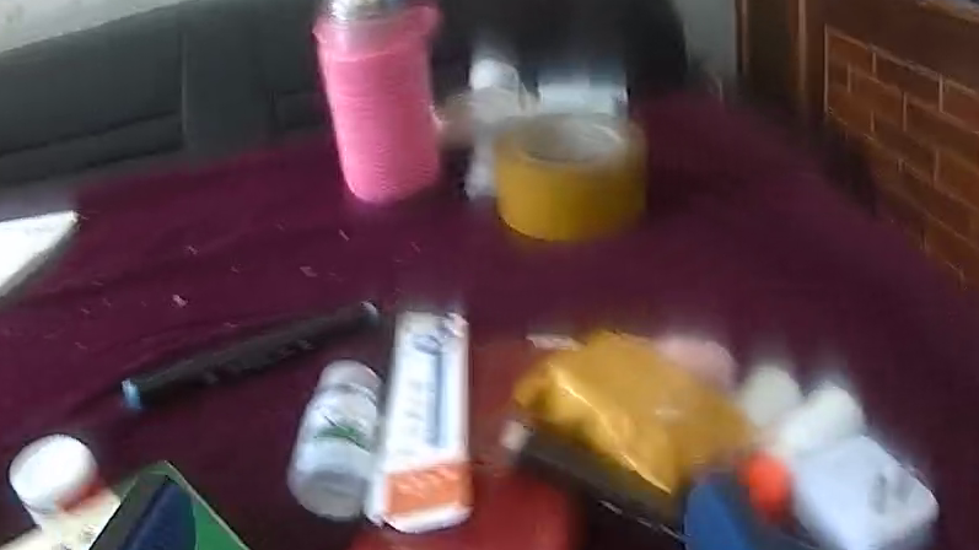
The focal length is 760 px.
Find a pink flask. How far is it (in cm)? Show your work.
Pixel: (375, 34)
Endpoints: (323, 81), (430, 79)
Apparent size = sqrt((430 - 323)^2 + (81 - 79)^2) = 107 px
Actual size ≈ 7.9 cm
Distance = focal length * actual size / apparent size = 760 * 7.9 / 107 = 56.1 cm
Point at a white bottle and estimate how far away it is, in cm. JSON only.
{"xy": [334, 460], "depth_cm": 28.4}
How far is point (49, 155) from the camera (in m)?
1.423
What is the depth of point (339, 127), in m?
0.564
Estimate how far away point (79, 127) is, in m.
1.426
